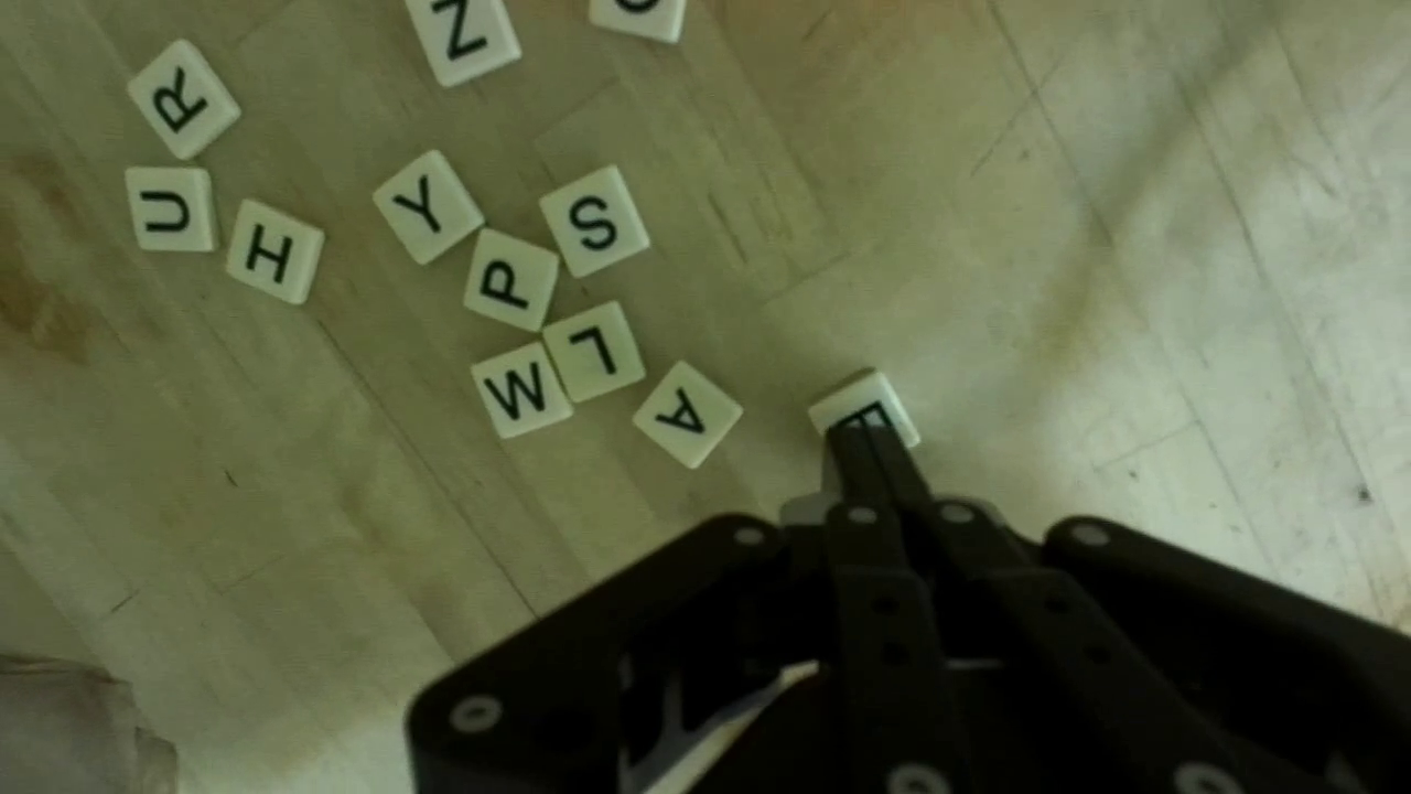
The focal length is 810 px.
**If the arm adds an item to the left end of the row formed by the tile located at (x=688, y=415) and the block located at (x=179, y=92), which one does it go next to, the block located at (x=179, y=92) or the tile located at (x=688, y=415)?**
the block

**If pixel rows were numbered from the bottom of the photo upward, which of the block located at (x=179, y=92) or the tile located at (x=688, y=415) would sit on a higher-numbered row?**
the block

**When a scanner sweeps this picture from top to bottom, does it reach the tile located at (x=688, y=415) earlier than the block located at (x=179, y=92)?**
no

**Is the block located at (x=179, y=92) the wrong answer to 'which is more to the left in this image, the block located at (x=179, y=92) or the tile located at (x=688, y=415)?'**
no

